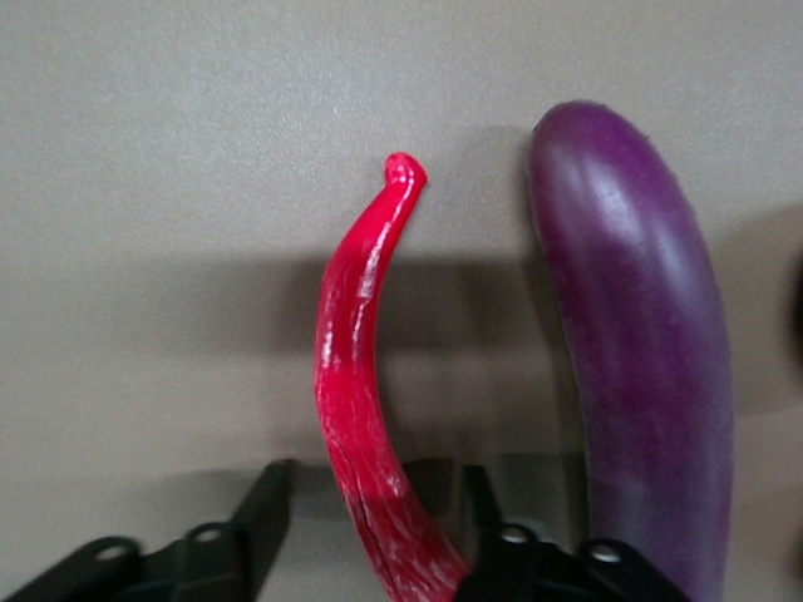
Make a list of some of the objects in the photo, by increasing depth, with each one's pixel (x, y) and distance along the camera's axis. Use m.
purple eggplant: [638, 295]; 0.115 m
red chili pepper: [412, 557]; 0.142 m

